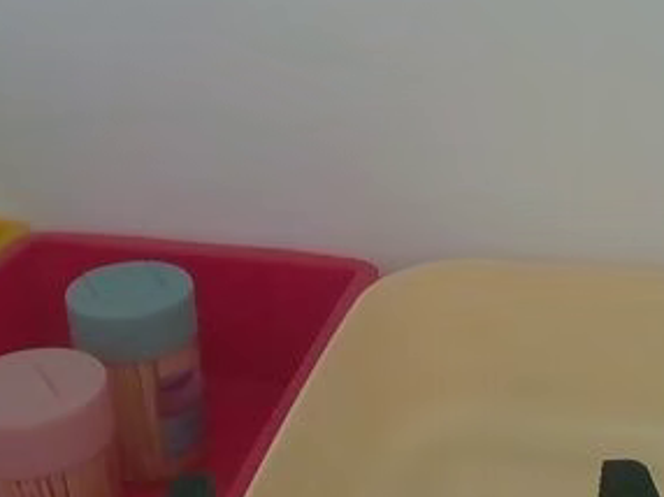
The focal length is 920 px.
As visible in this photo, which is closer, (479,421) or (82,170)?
(479,421)

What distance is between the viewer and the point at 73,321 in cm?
34.7

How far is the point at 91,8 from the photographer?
16.54 inches

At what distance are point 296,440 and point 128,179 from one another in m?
0.209

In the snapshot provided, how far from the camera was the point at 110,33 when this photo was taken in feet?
1.385

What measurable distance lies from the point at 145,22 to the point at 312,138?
91 millimetres

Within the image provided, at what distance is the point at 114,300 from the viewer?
0.349 m

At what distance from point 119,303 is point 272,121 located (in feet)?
0.377

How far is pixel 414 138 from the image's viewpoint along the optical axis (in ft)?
1.301

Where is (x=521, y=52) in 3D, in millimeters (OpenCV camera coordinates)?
(76, -78, 366)

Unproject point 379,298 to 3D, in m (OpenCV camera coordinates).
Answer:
(0.020, 0.021, 0.371)

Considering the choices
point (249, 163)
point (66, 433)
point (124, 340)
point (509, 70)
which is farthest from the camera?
point (249, 163)

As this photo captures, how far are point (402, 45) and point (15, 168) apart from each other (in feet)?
0.688

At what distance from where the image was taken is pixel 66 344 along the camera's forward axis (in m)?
0.450

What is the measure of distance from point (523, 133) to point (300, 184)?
10.5cm

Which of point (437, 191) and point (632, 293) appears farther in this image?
point (437, 191)

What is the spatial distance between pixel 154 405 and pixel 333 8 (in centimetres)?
17.7

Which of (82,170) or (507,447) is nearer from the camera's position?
(507,447)

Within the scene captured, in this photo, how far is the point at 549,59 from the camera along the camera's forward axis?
36.4 centimetres

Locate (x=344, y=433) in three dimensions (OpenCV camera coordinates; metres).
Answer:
(0.005, 0.069, 0.338)

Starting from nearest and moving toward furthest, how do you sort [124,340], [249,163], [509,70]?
[124,340]
[509,70]
[249,163]

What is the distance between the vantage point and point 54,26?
0.429m

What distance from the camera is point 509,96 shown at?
375 millimetres
